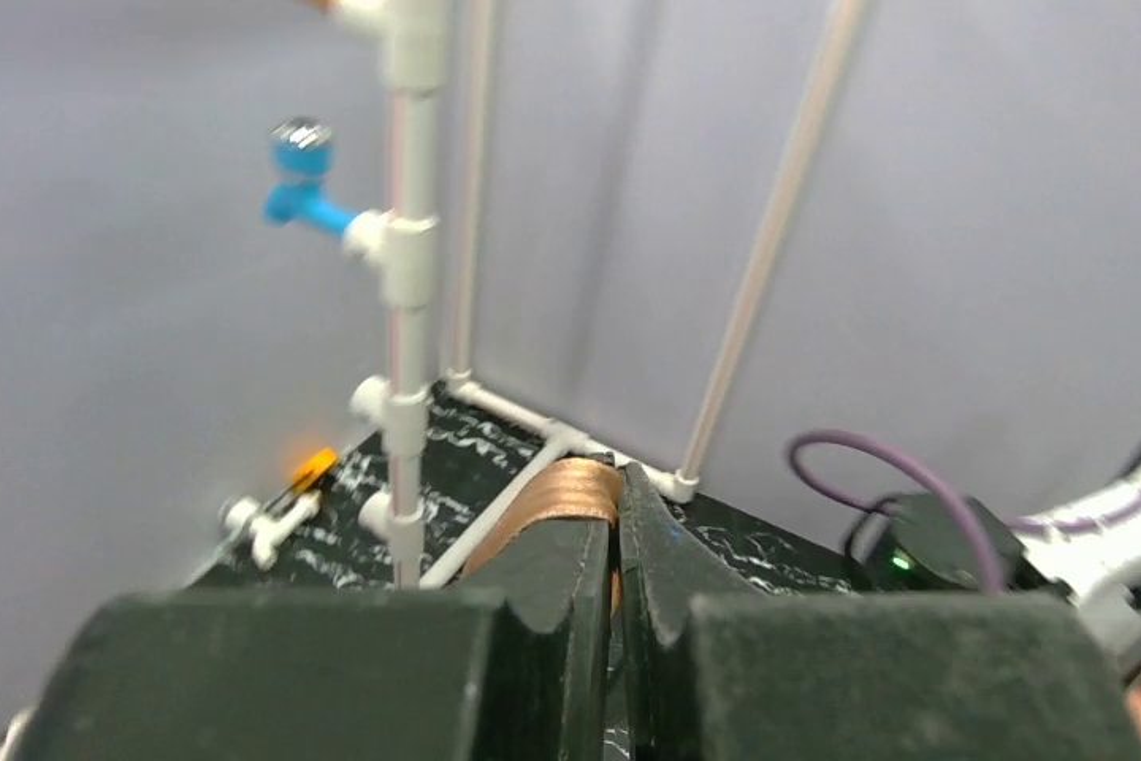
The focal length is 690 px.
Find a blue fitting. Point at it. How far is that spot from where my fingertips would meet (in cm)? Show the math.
Where the fingertips would meet: at (612, 468), depth ≈ 14.9 cm
Blue fitting: at (301, 138), depth ≈ 46.3 cm
Forward = object depth - fingertip depth = 46.3 - 14.9 = 31.4 cm
Right of the fingertips ≈ -21.6 cm
Down from the fingertips ≈ -18.7 cm
Total distance = √(forward² + right² + down²) = √(31.4² + (-21.6)² + (-18.7)²) = 42.5 cm
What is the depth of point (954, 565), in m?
0.305
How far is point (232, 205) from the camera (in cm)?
61.7
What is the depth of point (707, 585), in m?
0.079
